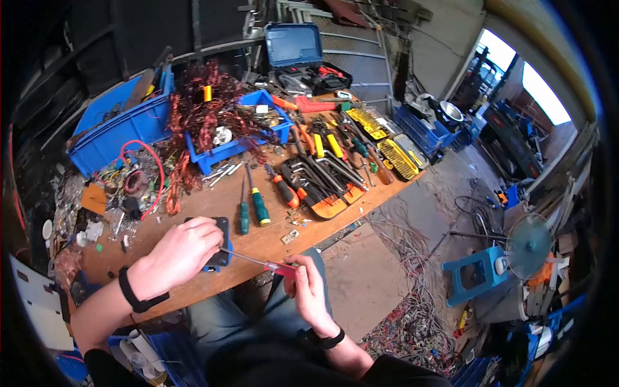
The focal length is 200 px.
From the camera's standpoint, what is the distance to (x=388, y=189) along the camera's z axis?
61.3 cm

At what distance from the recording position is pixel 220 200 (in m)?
0.51

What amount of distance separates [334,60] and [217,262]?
6.323 ft

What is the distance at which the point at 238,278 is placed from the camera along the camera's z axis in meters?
0.41

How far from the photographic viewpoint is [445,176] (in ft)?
6.04

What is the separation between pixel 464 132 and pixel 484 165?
95.5cm

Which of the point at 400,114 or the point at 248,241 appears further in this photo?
the point at 400,114

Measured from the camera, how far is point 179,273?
236 millimetres

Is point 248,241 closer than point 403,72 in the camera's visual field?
Yes

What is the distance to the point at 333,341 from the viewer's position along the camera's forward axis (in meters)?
0.31

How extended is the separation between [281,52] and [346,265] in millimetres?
1282

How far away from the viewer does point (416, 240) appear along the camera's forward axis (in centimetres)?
131.1

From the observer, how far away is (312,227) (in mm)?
510

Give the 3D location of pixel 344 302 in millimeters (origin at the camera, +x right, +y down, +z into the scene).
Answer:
(241, 661, 1027)

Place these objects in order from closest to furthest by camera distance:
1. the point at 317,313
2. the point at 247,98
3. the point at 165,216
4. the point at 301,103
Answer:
the point at 317,313
the point at 165,216
the point at 247,98
the point at 301,103

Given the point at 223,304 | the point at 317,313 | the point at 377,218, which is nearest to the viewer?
the point at 317,313

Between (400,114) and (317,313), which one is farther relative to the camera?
(400,114)

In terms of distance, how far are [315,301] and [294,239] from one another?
189 millimetres

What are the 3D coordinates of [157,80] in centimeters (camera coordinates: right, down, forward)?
(-63.9, -48.2, 57.7)

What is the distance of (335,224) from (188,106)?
0.55 metres

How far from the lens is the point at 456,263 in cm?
105.1

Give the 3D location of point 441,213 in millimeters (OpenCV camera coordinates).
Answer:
(1294, 207, 1515)

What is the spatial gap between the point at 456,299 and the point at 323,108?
62.12 inches
